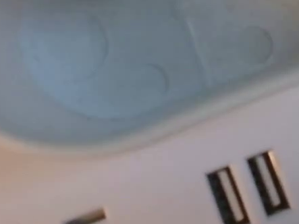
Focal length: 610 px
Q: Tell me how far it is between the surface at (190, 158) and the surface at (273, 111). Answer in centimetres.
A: The distance is about 1.9 centimetres.
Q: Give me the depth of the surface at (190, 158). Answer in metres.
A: 0.118 metres from the camera.
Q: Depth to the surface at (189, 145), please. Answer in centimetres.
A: Approximately 11.8 centimetres.
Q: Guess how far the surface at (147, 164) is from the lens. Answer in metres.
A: Somewhere near 0.119 metres.
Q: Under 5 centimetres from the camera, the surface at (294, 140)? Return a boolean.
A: False
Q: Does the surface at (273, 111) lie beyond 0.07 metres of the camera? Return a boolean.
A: True
